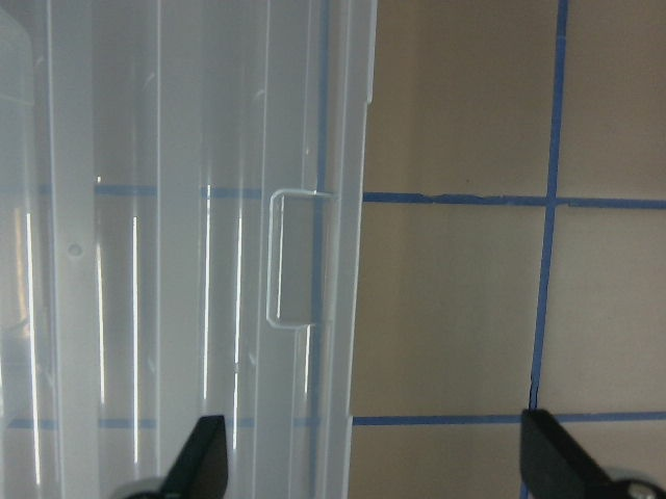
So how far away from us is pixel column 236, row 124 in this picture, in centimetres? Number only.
46.1

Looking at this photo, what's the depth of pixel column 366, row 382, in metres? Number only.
0.513

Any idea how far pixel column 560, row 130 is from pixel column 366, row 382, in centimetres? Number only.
32.5

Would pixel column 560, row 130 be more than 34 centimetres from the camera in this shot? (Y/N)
Y

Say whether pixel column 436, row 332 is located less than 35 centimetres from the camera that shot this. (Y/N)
N

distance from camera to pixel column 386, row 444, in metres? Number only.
0.525

